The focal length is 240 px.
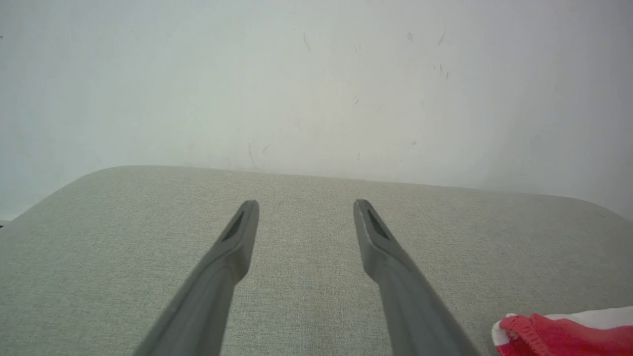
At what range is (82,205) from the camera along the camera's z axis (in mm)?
334

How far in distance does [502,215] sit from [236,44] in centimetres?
56.8

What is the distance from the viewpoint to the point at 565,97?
52.5cm

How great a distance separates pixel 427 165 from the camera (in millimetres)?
614

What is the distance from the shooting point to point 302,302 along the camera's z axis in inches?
8.74

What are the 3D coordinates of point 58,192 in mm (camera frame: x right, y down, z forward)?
(-408, 35, 371)

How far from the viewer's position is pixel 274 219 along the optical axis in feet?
1.065

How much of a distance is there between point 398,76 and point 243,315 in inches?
19.72

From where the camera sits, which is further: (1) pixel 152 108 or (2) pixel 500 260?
(1) pixel 152 108

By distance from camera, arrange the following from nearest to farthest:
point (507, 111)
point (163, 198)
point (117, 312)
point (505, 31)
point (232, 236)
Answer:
point (232, 236) → point (117, 312) → point (163, 198) → point (505, 31) → point (507, 111)

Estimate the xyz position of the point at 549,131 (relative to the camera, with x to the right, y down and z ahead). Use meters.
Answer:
(0.567, -0.095, 0.566)

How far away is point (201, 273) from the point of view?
6.7 centimetres

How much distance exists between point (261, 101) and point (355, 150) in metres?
0.246

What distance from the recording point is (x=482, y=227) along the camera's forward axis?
13.53 inches

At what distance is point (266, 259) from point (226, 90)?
1.332 feet

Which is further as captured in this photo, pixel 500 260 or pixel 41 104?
pixel 41 104

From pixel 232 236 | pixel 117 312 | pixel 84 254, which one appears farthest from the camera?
pixel 84 254

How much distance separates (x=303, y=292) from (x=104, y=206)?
1.009 ft

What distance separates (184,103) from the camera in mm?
545

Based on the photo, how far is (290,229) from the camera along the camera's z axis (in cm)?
30.9

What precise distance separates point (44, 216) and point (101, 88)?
349mm

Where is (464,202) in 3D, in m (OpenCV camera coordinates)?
(0.253, 0.054, 0.409)

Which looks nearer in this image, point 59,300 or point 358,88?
point 59,300
